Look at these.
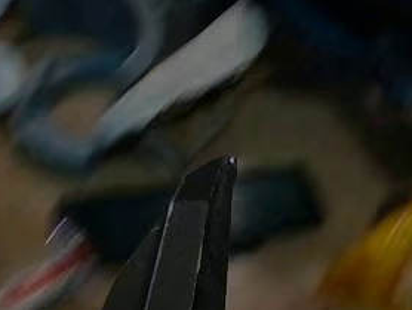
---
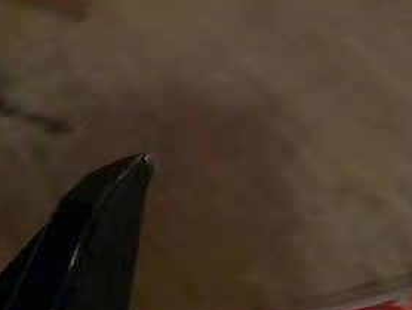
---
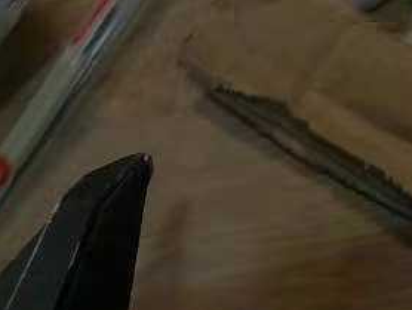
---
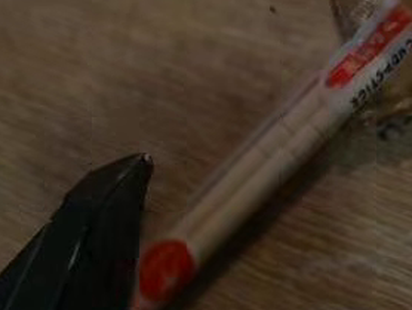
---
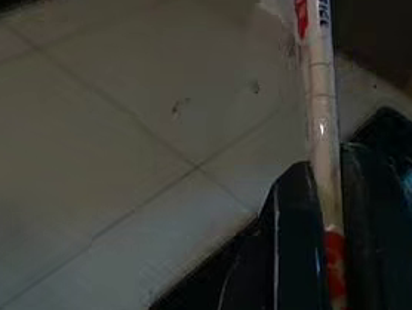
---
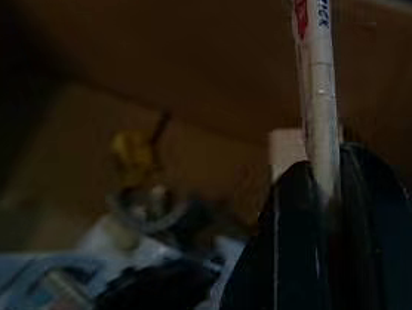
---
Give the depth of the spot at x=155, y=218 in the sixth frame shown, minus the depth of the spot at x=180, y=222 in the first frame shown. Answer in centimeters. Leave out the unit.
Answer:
32
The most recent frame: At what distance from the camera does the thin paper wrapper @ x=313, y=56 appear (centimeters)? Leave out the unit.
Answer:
11
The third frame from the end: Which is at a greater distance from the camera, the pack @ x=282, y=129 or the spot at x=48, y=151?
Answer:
spot at x=48, y=151
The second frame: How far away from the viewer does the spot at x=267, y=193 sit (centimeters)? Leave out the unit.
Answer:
12
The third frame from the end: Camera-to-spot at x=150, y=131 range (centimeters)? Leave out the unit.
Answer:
12
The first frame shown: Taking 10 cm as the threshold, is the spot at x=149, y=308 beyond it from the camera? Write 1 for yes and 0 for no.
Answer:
0
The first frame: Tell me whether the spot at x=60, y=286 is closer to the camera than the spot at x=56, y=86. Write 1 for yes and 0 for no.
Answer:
1
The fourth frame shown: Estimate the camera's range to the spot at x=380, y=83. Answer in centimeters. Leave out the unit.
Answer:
10
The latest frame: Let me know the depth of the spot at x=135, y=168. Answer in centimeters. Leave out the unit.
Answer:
43
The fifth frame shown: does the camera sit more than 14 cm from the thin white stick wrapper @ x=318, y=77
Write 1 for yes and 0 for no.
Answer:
0
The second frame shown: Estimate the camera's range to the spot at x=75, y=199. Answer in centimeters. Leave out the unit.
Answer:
9
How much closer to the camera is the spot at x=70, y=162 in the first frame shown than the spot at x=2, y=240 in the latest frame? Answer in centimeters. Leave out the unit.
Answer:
22
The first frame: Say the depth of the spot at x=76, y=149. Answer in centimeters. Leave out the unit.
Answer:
20
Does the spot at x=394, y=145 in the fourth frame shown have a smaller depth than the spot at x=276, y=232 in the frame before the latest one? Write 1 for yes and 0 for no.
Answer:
0
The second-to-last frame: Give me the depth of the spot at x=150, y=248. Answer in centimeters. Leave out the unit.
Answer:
111
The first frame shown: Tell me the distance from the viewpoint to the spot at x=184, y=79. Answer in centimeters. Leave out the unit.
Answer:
22
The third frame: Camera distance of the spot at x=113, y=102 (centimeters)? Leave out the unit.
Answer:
17
